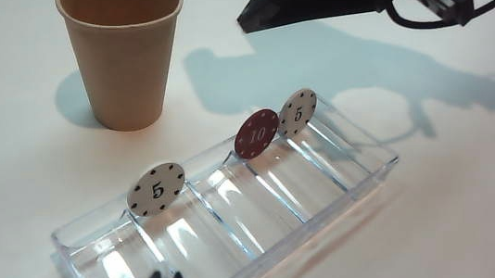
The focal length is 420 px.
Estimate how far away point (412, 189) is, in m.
0.288
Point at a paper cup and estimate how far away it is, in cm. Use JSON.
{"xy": [121, 46], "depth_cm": 24.6}
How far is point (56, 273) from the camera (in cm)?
22.3
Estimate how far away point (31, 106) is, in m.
0.309
